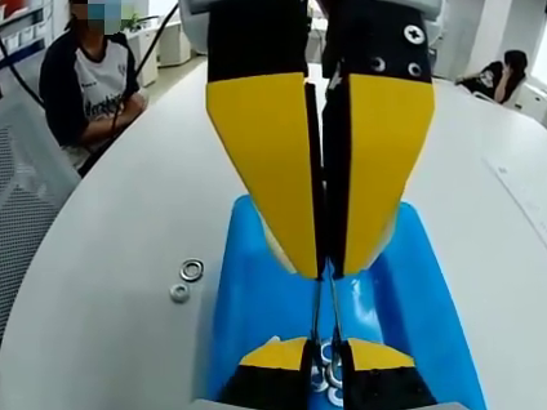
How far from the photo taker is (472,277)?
0.181 meters

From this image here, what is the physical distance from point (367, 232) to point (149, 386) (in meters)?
0.161

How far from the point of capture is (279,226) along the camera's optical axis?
6.0 centimetres

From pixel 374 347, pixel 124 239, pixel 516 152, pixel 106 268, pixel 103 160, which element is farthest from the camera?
pixel 516 152

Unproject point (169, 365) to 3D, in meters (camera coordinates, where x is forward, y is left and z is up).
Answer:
(0.141, 0.070, -0.097)

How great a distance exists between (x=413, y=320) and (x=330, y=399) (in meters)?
0.070

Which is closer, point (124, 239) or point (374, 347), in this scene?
point (374, 347)

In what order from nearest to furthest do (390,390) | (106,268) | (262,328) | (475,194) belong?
(390,390)
(262,328)
(106,268)
(475,194)

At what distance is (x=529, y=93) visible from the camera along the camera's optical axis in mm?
1845

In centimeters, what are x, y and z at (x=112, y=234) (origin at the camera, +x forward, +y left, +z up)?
(22.2, 15.1, -2.4)

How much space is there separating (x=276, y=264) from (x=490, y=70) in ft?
8.101

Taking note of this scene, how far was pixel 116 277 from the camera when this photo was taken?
0.187 meters

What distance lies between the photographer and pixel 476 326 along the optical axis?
0.147 m

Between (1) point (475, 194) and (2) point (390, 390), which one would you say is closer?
(2) point (390, 390)

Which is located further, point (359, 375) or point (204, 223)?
point (204, 223)

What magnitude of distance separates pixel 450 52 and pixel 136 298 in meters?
4.824

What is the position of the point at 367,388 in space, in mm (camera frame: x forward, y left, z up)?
(63, -25, -54)

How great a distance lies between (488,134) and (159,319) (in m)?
0.616

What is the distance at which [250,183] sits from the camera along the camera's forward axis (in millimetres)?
57

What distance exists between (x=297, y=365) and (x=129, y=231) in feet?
0.666

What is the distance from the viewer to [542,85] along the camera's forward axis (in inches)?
98.09

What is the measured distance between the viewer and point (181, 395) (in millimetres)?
127

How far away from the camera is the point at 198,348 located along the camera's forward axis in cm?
15.1
